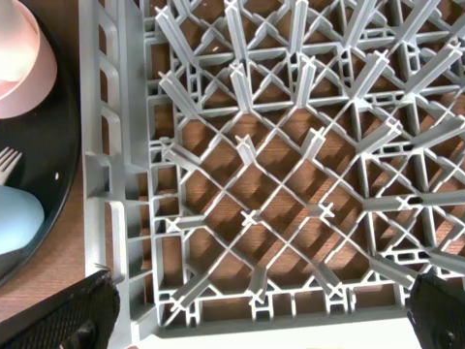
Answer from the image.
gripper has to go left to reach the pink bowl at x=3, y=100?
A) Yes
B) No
A) Yes
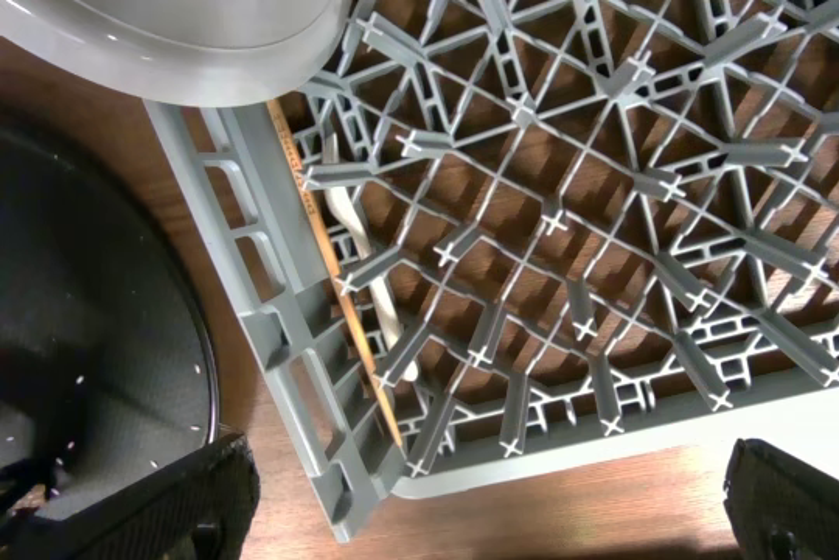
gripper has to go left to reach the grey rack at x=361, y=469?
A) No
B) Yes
B) Yes
